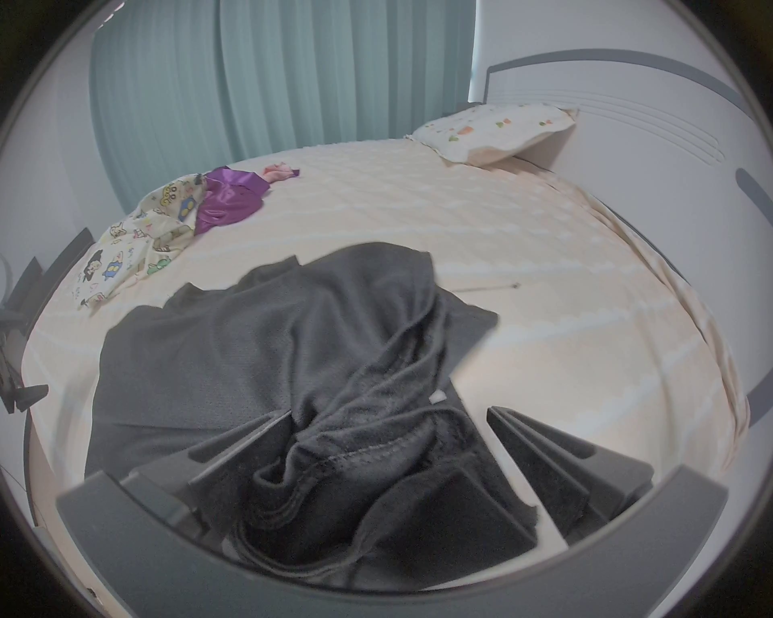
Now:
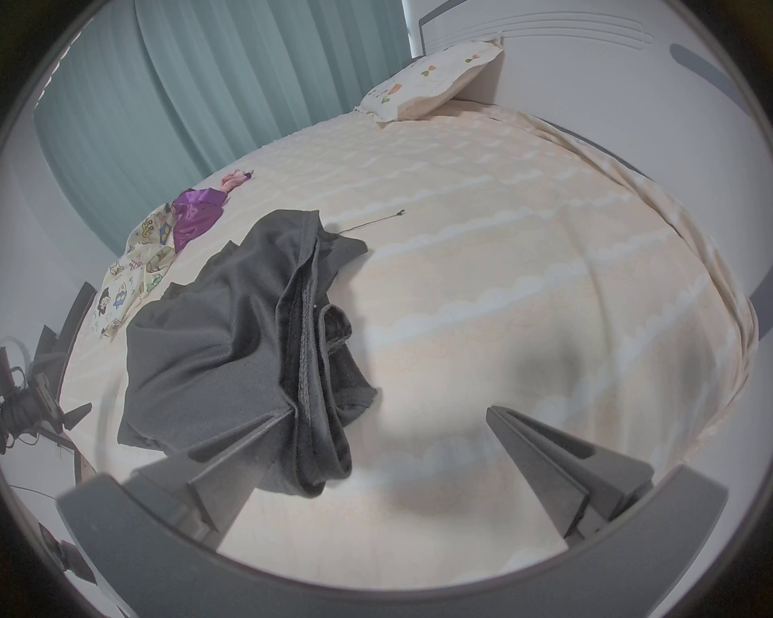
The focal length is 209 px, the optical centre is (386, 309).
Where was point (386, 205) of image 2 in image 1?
[495, 269]
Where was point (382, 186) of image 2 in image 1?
[480, 241]
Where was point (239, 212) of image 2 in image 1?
[288, 212]
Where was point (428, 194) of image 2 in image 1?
[533, 267]
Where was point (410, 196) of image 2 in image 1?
[516, 265]
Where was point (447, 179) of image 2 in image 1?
[544, 253]
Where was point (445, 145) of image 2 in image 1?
[524, 209]
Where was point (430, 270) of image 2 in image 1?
[562, 369]
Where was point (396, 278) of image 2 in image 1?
[534, 374]
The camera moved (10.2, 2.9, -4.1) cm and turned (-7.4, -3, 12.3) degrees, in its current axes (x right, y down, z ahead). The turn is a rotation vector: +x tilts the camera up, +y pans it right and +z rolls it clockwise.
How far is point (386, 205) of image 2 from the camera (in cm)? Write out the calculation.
Same point in image 1: (495, 269)
Lens distortion: too large to triangulate
Estimated depth ≈ 21.4 cm
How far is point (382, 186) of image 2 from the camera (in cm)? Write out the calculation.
Same point in image 1: (480, 241)
Lens distortion: too large to triangulate
Estimated depth ≈ 24.1 cm
